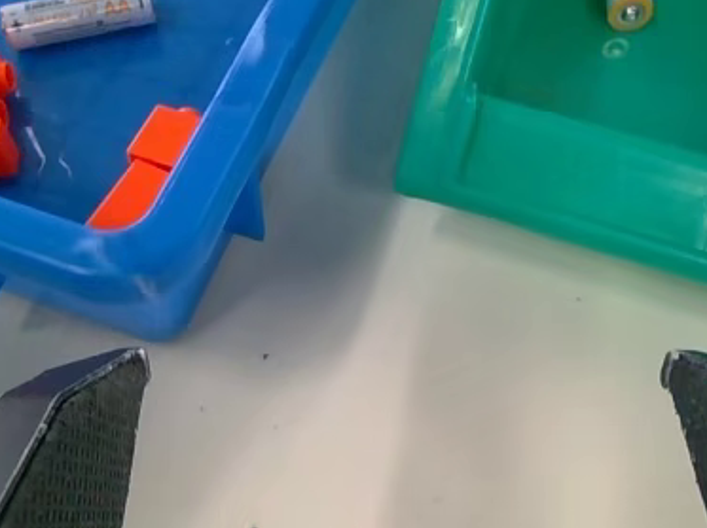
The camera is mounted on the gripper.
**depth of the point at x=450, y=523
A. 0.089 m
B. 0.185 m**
B. 0.185 m

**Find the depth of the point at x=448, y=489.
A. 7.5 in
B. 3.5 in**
A. 7.5 in

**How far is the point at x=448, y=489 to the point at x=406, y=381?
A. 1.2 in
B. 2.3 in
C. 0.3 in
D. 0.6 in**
A. 1.2 in

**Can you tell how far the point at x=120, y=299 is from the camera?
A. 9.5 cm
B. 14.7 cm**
B. 14.7 cm

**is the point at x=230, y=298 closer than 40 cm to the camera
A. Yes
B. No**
A. Yes

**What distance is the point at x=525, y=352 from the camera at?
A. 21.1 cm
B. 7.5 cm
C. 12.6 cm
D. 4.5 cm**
A. 21.1 cm

